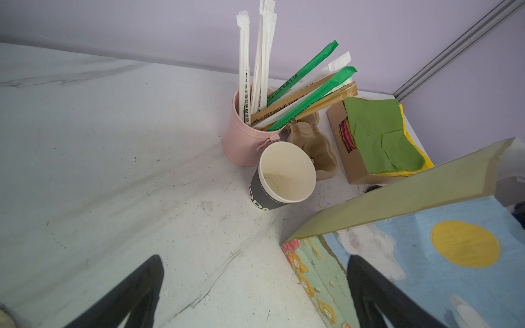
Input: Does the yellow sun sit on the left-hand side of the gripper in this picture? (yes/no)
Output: No.
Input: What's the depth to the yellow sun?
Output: Approx. 4.4 inches.
